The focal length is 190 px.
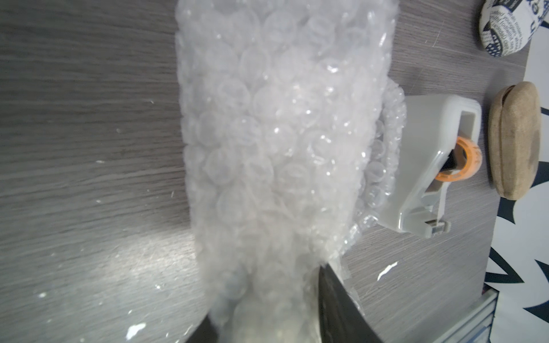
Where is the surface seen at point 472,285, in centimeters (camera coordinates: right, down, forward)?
(33.3, 18.9, 32.5)

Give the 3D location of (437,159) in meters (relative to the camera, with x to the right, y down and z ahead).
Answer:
(0.118, -0.005, 0.141)

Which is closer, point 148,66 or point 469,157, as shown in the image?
point 148,66

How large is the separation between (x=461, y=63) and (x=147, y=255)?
1.058 ft

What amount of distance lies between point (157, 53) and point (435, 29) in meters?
0.232

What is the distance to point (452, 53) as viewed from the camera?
0.636 ft

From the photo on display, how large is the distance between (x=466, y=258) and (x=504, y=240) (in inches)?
6.14

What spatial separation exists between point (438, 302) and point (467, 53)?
309 mm

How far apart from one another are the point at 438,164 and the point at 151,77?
0.195m

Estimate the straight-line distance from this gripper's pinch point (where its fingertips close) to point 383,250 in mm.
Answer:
158

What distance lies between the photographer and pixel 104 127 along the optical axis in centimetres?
9.4

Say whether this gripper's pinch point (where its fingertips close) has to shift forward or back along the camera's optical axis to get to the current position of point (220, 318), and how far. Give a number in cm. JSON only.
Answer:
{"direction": "back", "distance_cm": 3.3}

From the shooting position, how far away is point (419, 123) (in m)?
0.144

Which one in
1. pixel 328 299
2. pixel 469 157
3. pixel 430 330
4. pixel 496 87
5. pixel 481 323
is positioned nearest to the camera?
pixel 328 299

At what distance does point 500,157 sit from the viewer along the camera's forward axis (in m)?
0.243

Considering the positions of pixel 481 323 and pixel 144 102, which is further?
pixel 481 323

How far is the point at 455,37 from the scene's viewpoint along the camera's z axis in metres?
0.191

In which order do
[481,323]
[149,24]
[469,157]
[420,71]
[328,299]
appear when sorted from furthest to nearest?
[481,323]
[420,71]
[469,157]
[149,24]
[328,299]

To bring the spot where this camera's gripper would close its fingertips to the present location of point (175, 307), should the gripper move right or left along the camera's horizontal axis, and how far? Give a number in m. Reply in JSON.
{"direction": "left", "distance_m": 0.065}

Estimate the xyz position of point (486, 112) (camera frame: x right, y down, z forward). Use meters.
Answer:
(0.266, -0.065, 0.243)

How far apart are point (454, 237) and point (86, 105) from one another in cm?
39.7

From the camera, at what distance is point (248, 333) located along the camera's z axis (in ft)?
0.212

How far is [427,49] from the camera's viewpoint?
17.7 cm

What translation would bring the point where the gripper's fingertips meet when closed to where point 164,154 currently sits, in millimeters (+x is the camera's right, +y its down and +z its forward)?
(-62, -57, 11)

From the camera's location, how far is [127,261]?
0.108 metres

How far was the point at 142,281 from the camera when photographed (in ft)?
0.369

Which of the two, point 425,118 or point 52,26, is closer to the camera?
point 52,26
